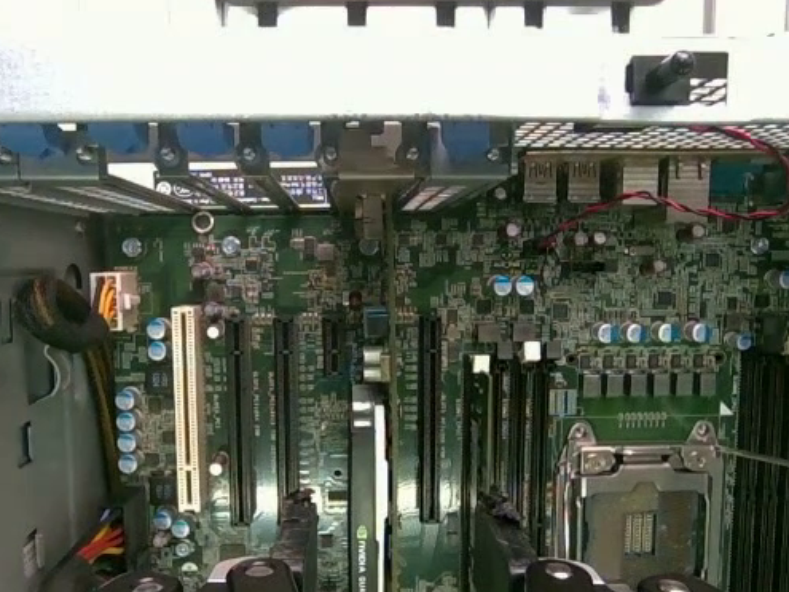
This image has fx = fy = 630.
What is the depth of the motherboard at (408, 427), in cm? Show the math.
Real size ≈ 27.2 cm
Opposite edges: (119, 446), (739, 407)
Size in the image = √((739 − 119)² + (446 − 407)²) = 621 px
Depth = focal length × real size ÷ size in the image = 630 × 27.2 ÷ 621 = 27.6 cm
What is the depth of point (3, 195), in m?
0.182
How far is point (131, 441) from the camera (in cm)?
26.4
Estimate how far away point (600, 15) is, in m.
0.280
